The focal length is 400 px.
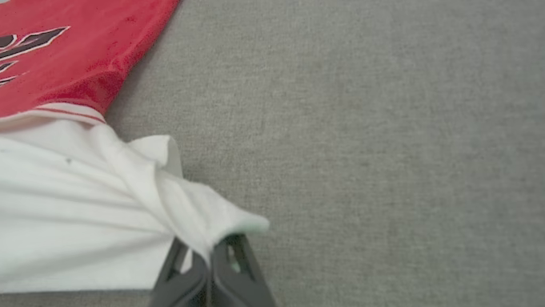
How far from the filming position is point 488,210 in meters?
0.158

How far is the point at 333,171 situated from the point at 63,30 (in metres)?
0.257

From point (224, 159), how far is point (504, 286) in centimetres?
11.9

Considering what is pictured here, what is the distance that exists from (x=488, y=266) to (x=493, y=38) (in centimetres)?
12.9

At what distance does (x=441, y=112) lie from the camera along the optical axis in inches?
7.53

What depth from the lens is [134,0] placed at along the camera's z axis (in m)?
0.317

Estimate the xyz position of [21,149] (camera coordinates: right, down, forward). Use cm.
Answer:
(-9.1, -0.2, 13.0)

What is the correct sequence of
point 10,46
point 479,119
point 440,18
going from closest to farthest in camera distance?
point 479,119 < point 440,18 < point 10,46

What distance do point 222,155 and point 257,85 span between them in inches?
2.01

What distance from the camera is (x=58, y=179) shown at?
0.407ft

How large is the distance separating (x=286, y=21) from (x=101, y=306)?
198 millimetres

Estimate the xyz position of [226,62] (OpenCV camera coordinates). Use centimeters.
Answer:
(-2.8, -5.4, 23.8)

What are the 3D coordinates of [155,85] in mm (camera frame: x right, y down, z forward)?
(-70, -41, 233)

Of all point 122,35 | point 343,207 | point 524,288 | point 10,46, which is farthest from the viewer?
point 10,46

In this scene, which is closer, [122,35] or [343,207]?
[343,207]

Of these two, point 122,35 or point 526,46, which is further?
point 122,35

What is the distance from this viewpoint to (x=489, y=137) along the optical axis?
18.0 centimetres

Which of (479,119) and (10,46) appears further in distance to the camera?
(10,46)

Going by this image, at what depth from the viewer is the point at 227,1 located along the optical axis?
294mm

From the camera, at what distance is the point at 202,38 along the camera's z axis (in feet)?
0.856

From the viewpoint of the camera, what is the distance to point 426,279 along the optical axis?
14.3 centimetres

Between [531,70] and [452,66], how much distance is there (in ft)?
0.109

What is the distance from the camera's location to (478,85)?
7.89 inches
